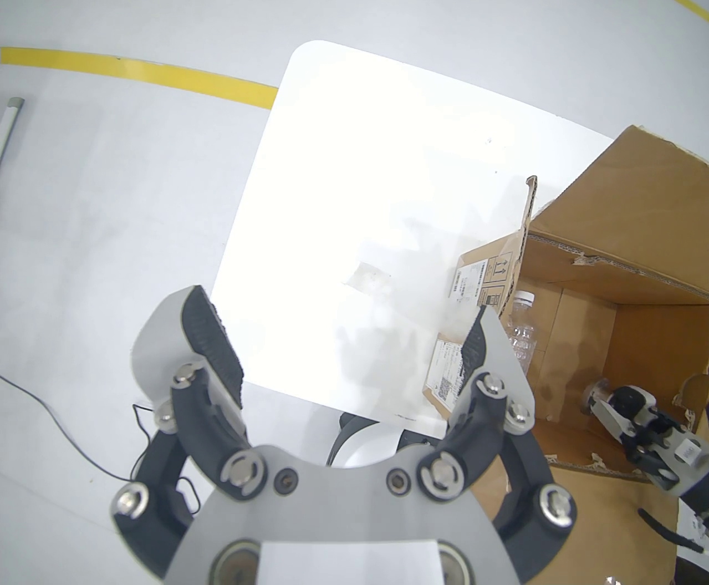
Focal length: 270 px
depth to pixel [325, 281] ... 0.43 m
deeper object, pixel [114, 280] vs pixel [534, 244] ... pixel [114, 280]
direct distance pixel [87, 494]–pixel [114, 280] ... 0.92 m
range to pixel [602, 414] ... 0.33 m
depth to pixel [222, 172] ... 1.03 m
range to pixel [413, 44] ... 1.07 m
camera-to-pixel [87, 494] distance ... 0.96 m
